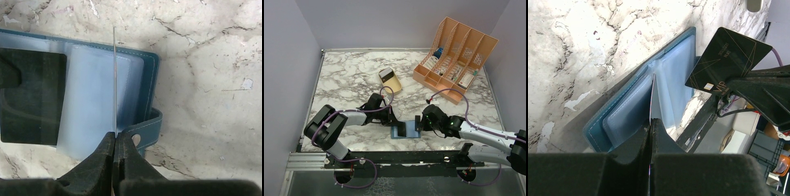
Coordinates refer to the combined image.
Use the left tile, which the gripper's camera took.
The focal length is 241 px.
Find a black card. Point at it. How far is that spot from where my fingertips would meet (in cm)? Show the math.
Where the fingertips would meet: at (117, 137), depth ≈ 14.9 cm
Black card: at (31, 96), depth ≈ 20.6 cm
Forward = object depth - fingertip depth = 20.6 - 14.9 = 5.7 cm
Right of the fingertips ≈ -7.7 cm
Down from the fingertips ≈ -2.8 cm
Straight-line distance = √(forward² + right² + down²) = √(5.7² + (-7.7)² + (-2.8)²) = 10.0 cm
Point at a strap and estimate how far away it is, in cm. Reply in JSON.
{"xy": [148, 129], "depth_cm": 16.8}
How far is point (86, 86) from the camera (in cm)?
19.3
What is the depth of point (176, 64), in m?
0.178
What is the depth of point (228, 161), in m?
0.181
